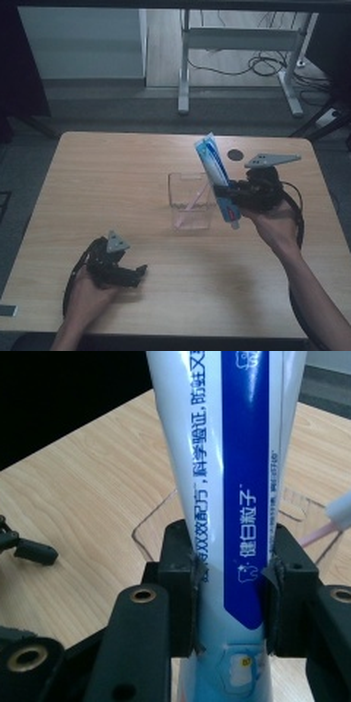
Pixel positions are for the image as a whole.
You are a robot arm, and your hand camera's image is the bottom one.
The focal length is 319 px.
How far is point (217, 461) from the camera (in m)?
0.072
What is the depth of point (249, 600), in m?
0.080
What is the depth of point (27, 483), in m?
0.452
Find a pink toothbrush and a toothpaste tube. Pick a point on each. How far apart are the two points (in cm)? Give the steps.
Pink toothbrush: pixel (343, 514), depth ≈ 17.2 cm
Toothpaste tube: pixel (243, 490), depth ≈ 7.4 cm
Gap across the image ≈ 6.9 cm
Depth gap = 17.2 − 7.4 = 9.8 cm
Total distance = √(gap across the image² + depth gap²) = √(6.9² + 9.8²) = 12.0 cm
